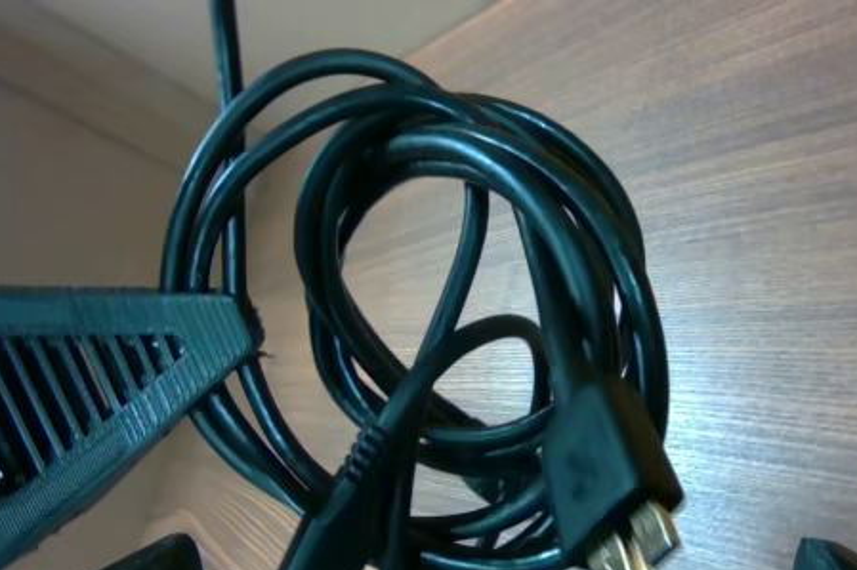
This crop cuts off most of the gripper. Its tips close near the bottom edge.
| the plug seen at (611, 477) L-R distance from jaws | Right by 15mm. |
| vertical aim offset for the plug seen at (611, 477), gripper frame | Up by 19mm. |
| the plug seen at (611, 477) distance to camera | 84mm. |
